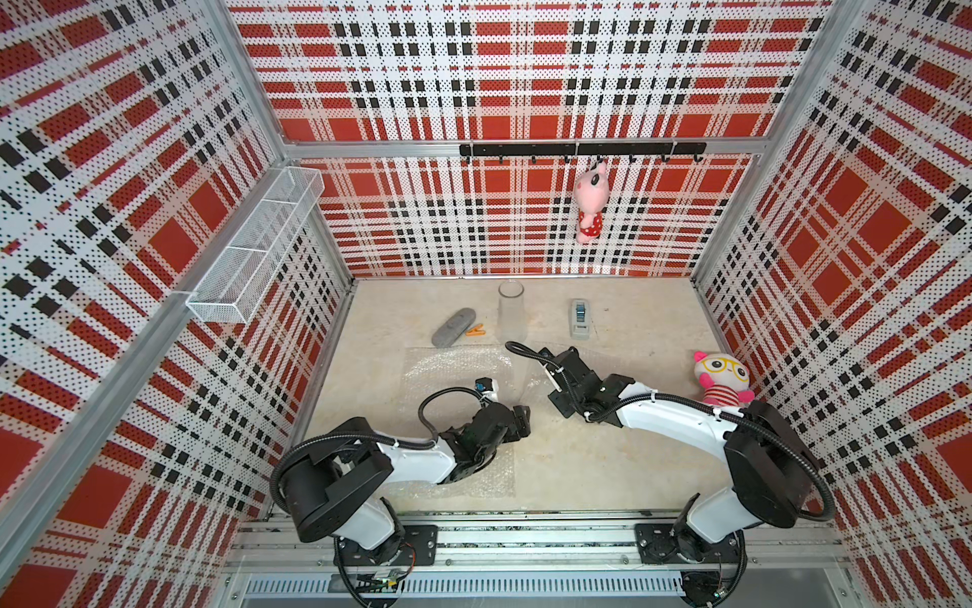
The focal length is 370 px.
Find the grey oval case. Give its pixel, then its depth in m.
(451, 331), 1.061 m
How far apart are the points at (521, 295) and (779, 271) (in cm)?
63.6
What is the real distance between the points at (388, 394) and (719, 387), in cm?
83.2
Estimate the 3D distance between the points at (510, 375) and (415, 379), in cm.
25.5
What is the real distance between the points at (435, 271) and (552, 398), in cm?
68.4
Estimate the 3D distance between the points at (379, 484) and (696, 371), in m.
0.823
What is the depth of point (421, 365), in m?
1.015
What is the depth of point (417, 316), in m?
1.135
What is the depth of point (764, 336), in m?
0.966
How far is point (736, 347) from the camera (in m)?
1.083
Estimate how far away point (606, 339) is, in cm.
108.9
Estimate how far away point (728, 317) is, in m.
1.125
